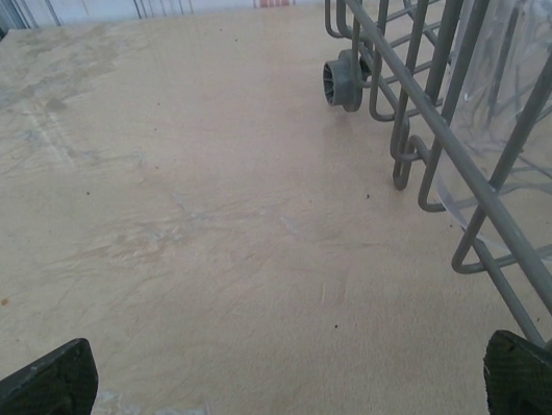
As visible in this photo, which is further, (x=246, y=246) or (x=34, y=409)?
(x=246, y=246)

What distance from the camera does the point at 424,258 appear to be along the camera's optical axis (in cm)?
18.9

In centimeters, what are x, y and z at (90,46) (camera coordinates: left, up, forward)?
(16.3, 14.1, 35.8)

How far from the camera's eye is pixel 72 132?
27.8 cm

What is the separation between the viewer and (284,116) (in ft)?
0.882

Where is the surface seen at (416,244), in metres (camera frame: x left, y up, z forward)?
(-0.068, -0.018, 0.194)

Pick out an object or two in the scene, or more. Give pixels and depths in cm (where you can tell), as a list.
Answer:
- small rack wheel (342, 81): 24.3 cm
- clear cup (541, 125)

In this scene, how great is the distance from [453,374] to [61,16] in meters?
0.478

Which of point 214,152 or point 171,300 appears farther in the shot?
point 214,152

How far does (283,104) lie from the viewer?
277mm

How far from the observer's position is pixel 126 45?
1.160 feet

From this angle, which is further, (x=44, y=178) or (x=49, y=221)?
(x=44, y=178)

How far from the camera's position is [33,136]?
0.914 feet

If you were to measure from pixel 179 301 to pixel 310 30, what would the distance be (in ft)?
0.848

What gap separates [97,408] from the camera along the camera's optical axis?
0.518 feet

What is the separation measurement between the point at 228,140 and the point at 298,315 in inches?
5.00

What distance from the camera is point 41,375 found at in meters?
0.078

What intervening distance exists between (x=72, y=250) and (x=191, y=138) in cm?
9.9
